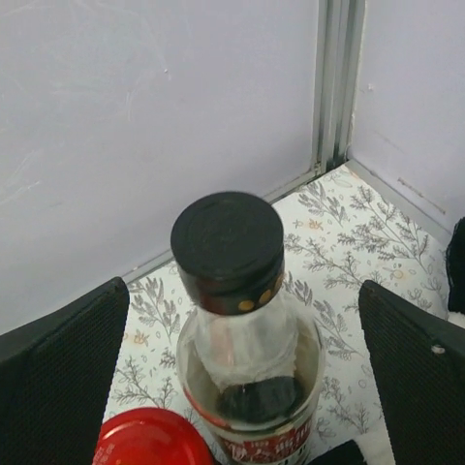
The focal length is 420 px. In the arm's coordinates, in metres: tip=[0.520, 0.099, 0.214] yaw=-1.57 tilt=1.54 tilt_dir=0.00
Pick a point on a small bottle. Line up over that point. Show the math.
Small bottle: pixel (250, 348)
Going straight down, the gripper lands at: (244, 289)
Offset right in the picture ≈ 0.001 m
Offset up in the picture ≈ -0.019 m
Picture right, in the arm's axes = (cos(yaw), sin(yaw)) = (cos(-1.57), sin(-1.57)) = (0.001, -1.000)
Picture up, in the arm's axes = (-sin(yaw), cos(yaw)) = (1.000, 0.001)
Move = offset right · picture right + offset up · picture up = 0.001 · (0.001, -1.000) + (-0.019) · (1.000, 0.001) = (-0.019, -0.001) m
New position = tip + move = (0.520, 0.099) + (-0.019, -0.001) = (0.501, 0.098) m
Length of the move = √((-0.019)² + (-0.001)²) = 0.019 m
Lined up before moving (within 0.02 m)? 0.019 < 0.02, so yes
